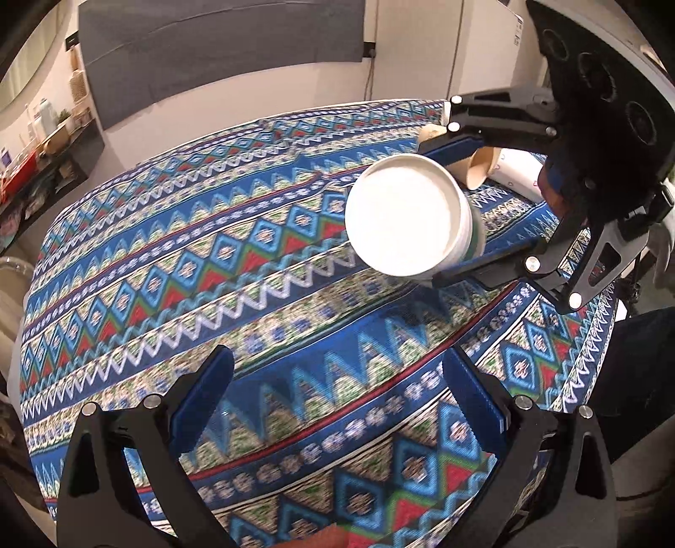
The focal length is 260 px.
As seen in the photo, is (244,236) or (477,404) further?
(244,236)

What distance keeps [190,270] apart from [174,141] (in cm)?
96.5

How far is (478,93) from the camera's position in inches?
4.48

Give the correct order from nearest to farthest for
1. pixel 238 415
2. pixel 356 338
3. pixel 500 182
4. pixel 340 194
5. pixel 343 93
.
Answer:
pixel 238 415 → pixel 356 338 → pixel 340 194 → pixel 500 182 → pixel 343 93

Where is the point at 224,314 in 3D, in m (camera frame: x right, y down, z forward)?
(-0.080, 0.028, 0.171)

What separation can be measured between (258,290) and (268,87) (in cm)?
105.4

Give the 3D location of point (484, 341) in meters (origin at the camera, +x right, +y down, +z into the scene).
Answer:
(0.109, 0.049, 0.165)

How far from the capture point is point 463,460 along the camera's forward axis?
11.5cm

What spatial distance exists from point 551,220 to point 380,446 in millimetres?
358

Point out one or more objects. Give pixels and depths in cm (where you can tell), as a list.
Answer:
- white paper cup (518, 173): 25.6 cm
- brown paper cup (476, 169)
- tablecloth (211, 253): 20.3 cm

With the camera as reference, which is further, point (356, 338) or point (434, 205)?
point (356, 338)

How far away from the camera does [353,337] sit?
0.544 feet

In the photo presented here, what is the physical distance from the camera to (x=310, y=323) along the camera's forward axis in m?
0.17

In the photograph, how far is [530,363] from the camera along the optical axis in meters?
0.15

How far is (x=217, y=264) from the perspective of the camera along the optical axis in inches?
7.74

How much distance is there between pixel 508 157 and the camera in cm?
25.0

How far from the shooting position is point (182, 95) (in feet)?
2.18

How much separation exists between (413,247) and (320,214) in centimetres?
13.3
